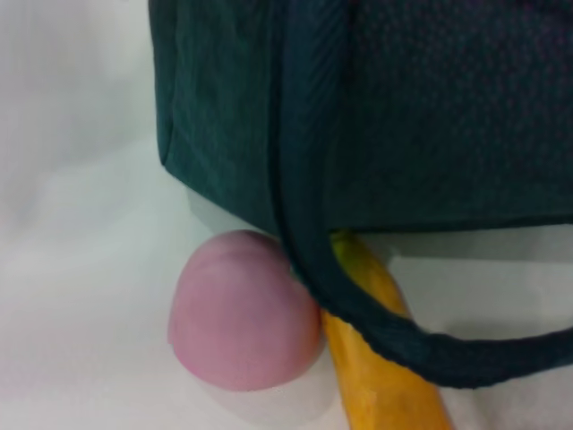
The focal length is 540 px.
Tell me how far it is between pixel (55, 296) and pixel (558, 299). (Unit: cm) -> Just about 24.1 cm.
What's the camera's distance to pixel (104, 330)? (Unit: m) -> It's 0.255 m away.
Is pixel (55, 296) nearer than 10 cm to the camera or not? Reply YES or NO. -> NO
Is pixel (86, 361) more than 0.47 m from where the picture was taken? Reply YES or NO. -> NO
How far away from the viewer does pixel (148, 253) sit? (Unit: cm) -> About 27.1 cm.
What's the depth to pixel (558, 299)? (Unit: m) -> The depth is 0.262 m.
